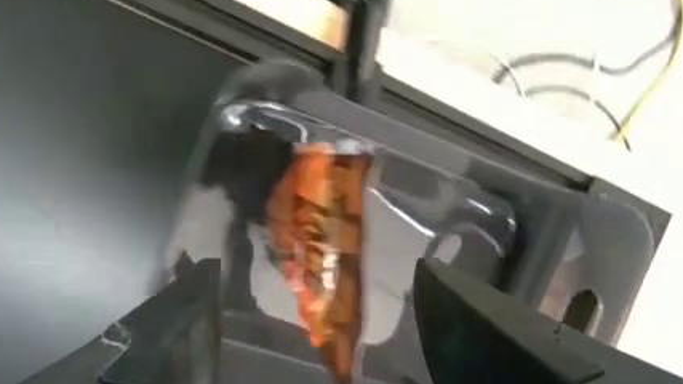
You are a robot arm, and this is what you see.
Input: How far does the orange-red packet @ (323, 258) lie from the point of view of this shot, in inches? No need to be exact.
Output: 8
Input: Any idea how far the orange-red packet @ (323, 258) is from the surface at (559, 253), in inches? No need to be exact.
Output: 7
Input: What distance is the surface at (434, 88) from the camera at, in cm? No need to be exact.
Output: 28
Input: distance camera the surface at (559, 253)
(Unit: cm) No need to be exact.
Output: 30
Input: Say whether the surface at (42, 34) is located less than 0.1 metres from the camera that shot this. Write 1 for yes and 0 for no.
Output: 0
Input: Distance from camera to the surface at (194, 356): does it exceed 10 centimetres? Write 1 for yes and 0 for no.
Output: 0
